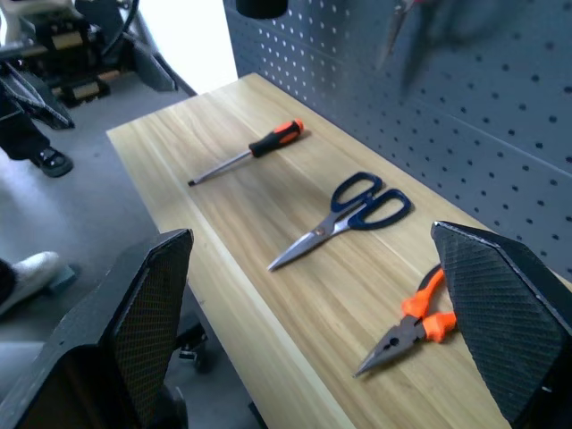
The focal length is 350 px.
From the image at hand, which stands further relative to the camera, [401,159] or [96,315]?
[401,159]

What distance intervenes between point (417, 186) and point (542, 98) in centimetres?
17.2

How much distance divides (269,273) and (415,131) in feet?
0.762

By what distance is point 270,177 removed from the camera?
18.43 inches

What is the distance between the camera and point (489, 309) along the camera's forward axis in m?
0.077

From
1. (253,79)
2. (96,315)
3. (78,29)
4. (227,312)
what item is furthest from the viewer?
(253,79)

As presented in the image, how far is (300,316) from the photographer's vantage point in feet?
1.079

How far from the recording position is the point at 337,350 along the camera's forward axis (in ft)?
0.997

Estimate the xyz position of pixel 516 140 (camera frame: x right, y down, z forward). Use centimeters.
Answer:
(20.7, -6.5, 30.8)

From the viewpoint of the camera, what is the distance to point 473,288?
3.28 inches

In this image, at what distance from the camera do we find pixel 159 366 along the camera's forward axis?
0.248 feet

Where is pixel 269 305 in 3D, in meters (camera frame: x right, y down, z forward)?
(-0.011, 0.087, 0.341)

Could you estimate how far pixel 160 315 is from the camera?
7.6 centimetres

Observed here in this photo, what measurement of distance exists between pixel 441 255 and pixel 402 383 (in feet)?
0.731

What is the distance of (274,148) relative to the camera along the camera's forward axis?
0.501 m

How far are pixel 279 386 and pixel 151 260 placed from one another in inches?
10.04

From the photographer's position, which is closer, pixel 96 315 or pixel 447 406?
pixel 96 315

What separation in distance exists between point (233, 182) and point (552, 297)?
0.426 metres

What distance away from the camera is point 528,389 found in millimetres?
66

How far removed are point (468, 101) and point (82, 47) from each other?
33.1 cm

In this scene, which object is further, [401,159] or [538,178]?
[401,159]

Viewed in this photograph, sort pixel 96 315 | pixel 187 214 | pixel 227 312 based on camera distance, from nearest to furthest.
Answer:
1. pixel 96 315
2. pixel 227 312
3. pixel 187 214

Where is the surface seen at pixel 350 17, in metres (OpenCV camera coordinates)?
(0.079, -0.224, 0.397)
